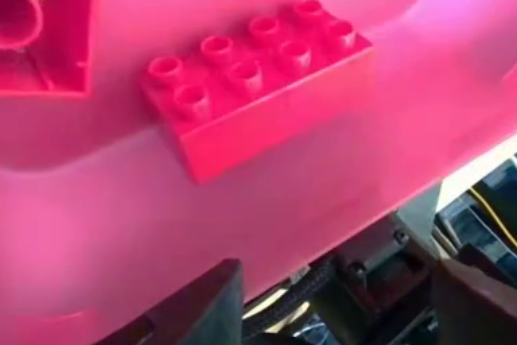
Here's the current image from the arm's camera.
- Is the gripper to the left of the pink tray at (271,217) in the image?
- No.
